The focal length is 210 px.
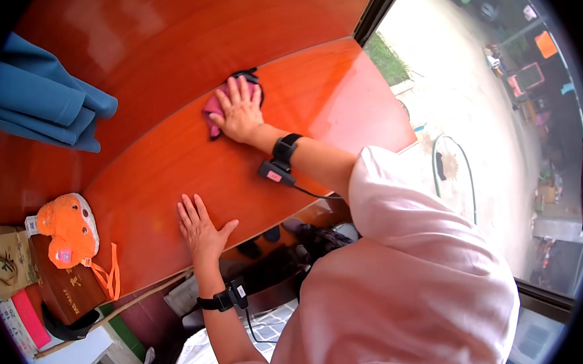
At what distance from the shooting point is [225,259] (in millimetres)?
1205

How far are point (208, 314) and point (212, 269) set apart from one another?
86mm

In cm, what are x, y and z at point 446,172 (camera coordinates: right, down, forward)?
(159.1, -9.7, 165.4)

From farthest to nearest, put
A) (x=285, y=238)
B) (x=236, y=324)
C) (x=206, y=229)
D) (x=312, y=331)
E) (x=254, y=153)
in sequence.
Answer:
1. (x=285, y=238)
2. (x=254, y=153)
3. (x=206, y=229)
4. (x=236, y=324)
5. (x=312, y=331)

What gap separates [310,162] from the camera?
323mm

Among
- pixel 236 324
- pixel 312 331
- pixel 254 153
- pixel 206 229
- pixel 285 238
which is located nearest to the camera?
pixel 312 331

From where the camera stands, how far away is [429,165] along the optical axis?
1.615m

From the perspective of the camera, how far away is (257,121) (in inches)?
15.57

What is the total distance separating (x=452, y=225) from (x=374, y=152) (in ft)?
0.505

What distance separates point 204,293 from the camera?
0.980 feet

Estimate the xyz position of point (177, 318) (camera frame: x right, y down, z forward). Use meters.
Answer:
(-0.624, 0.753, 0.806)

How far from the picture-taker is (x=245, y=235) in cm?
44.5

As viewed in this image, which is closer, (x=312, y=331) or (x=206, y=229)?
(x=312, y=331)

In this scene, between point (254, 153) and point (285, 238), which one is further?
point (285, 238)

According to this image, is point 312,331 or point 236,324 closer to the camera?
point 312,331

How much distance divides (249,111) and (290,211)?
0.826ft

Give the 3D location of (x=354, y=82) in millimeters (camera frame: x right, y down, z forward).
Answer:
(164, -257, 466)

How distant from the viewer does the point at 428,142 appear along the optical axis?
5.427ft

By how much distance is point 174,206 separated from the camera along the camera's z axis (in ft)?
1.361

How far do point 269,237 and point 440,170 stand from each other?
1.729m

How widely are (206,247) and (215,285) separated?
0.073 meters

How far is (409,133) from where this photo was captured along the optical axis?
0.466 meters

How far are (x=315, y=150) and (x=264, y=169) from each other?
0.340 feet
